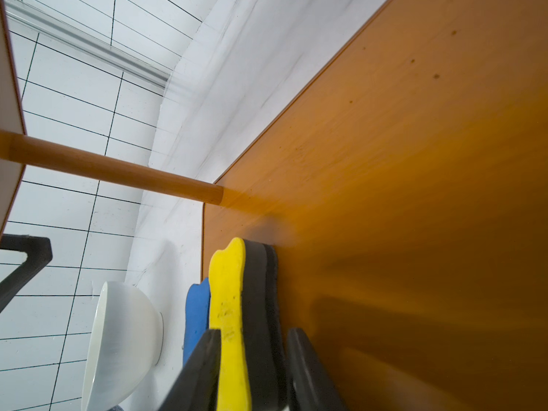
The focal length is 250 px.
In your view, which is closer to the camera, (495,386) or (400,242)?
(495,386)

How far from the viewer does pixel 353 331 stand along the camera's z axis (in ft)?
0.305

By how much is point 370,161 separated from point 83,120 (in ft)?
2.227

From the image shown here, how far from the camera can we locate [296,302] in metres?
0.116

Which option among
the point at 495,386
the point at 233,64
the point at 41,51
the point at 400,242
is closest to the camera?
the point at 495,386

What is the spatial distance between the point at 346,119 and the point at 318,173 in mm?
25

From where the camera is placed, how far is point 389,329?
0.276ft

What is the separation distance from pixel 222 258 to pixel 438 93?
0.111m

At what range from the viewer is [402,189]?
8.9 cm

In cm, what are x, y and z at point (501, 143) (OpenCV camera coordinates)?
(6.0, -1.5, 7.1)

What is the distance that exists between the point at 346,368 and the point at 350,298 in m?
0.023

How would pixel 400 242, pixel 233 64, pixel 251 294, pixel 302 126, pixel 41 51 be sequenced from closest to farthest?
pixel 400 242, pixel 251 294, pixel 302 126, pixel 233 64, pixel 41 51

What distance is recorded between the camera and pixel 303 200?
0.125 meters

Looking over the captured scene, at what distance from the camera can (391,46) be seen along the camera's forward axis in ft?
0.340

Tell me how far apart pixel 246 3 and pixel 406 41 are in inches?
9.06

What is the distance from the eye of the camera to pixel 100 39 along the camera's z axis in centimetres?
52.0

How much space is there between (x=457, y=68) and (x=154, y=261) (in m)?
0.392

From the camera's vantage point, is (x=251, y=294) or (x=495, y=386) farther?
(x=251, y=294)

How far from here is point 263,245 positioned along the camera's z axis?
12.7cm

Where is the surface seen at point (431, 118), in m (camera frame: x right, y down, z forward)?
(0.051, -0.027, 0.086)

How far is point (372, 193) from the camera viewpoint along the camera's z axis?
0.317ft

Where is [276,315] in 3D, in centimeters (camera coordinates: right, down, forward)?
(0.1, 4.7, 11.4)

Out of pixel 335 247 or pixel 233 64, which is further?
pixel 233 64
